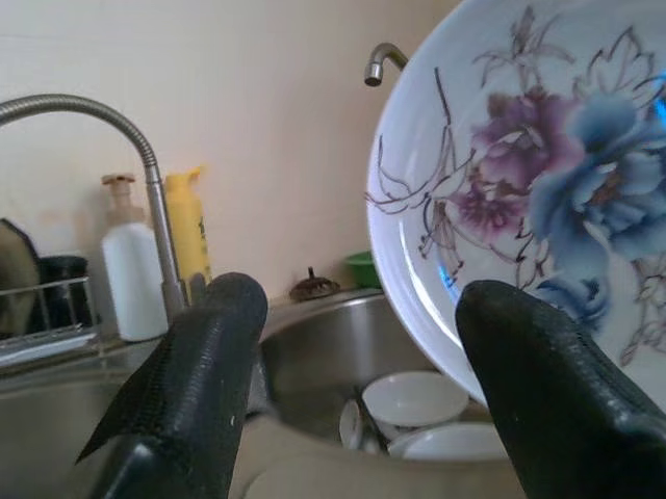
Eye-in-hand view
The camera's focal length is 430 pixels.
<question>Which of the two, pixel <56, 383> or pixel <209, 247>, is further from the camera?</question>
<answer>The more distant is pixel <209, 247>.</answer>
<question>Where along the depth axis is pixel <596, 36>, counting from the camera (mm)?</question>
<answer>Depth: 174mm.</answer>
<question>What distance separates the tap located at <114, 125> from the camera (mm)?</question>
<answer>Approximately 396mm.</answer>
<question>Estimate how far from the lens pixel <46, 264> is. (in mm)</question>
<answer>Pixel <46, 264> sits about 451mm away.</answer>
